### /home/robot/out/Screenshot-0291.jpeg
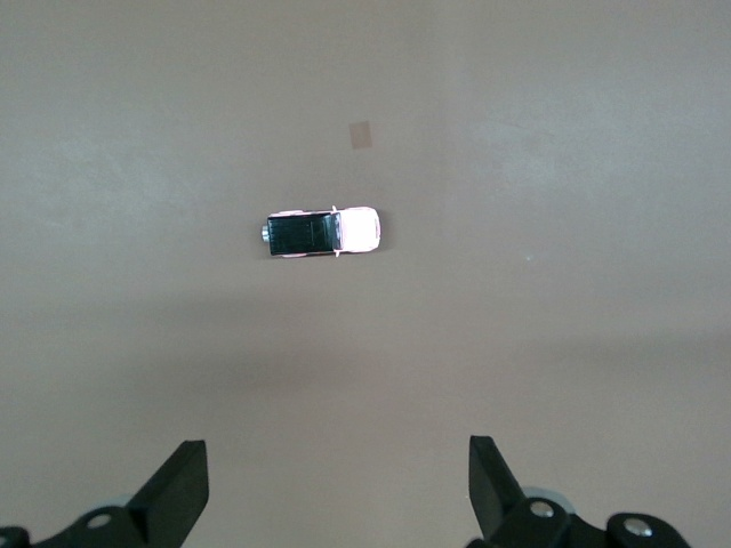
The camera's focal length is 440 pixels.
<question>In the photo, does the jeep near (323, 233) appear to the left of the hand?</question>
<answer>Yes</answer>
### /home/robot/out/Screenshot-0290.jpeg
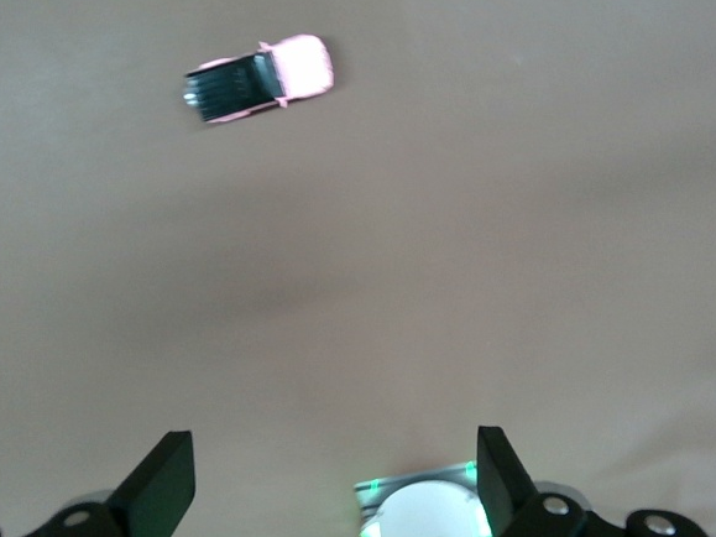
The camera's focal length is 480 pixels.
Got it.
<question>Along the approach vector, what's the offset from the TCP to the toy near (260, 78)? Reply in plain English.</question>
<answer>28.5 centimeters or so.</answer>
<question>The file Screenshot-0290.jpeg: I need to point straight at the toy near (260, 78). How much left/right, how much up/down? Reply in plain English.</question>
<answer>8.8 centimeters left and 19.8 centimeters up to line up with the toy near (260, 78).</answer>
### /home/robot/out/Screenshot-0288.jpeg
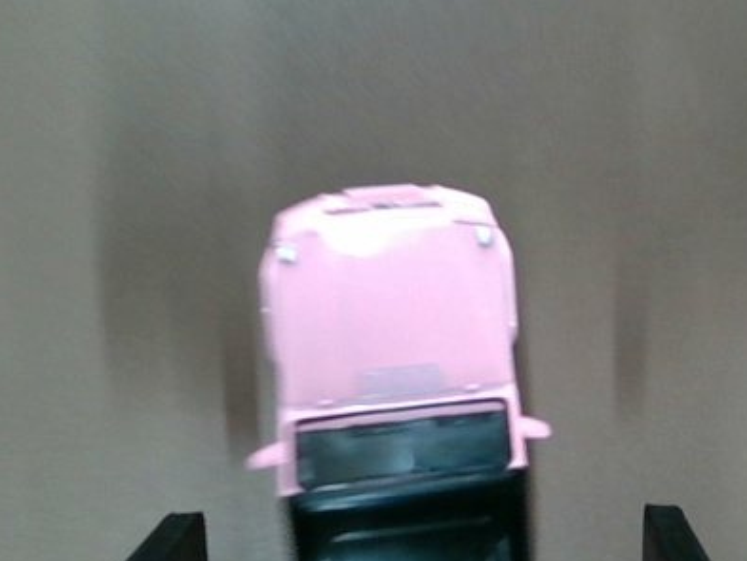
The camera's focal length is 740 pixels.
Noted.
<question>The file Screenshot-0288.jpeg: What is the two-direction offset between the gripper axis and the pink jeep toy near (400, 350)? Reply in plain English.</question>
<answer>The offset is 0.3 centimeters left and 4.5 centimeters up.</answer>
